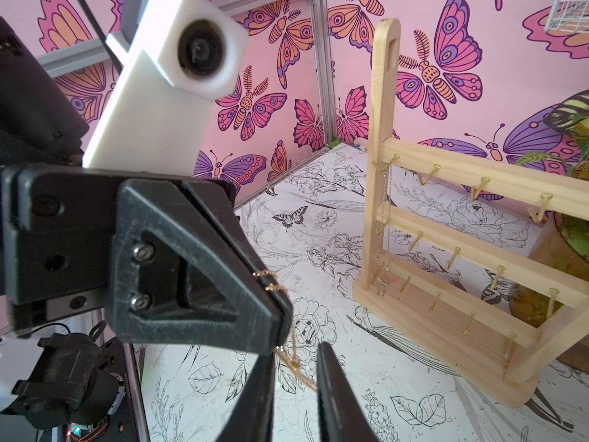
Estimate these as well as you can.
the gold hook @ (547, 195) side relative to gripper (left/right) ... right
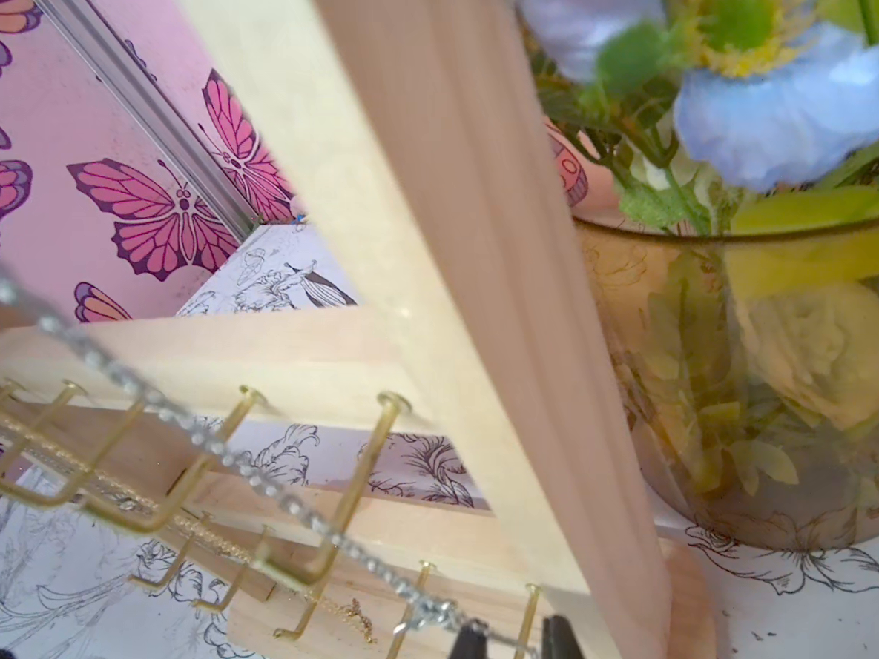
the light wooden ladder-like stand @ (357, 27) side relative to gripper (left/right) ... left
